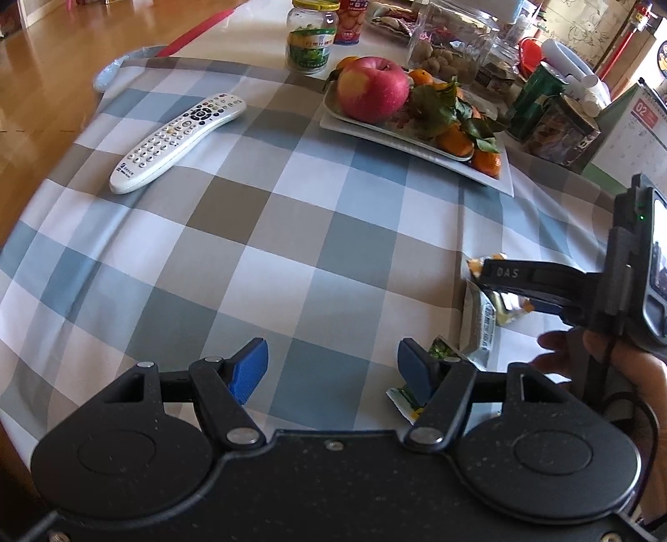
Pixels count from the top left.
### So how far away from us is pixel (565, 254) in this picture (cm)? Round it. Spell it out.
thirty-three centimetres

### Quick one: depth of pixel (156, 355) (cm)? Round it. Spell it out.
twenty-one centimetres

### How much farther from the viewer is pixel (552, 89) than pixel (117, 305) (cm)? Round it. Spell it out.
ten centimetres

### Guess how far pixel (239, 195) is from the lens. (in cm) Round it. Spell it out.
twenty-eight centimetres

### between pixel (318, 272) and pixel (136, 408) which is further from camera
pixel (318, 272)

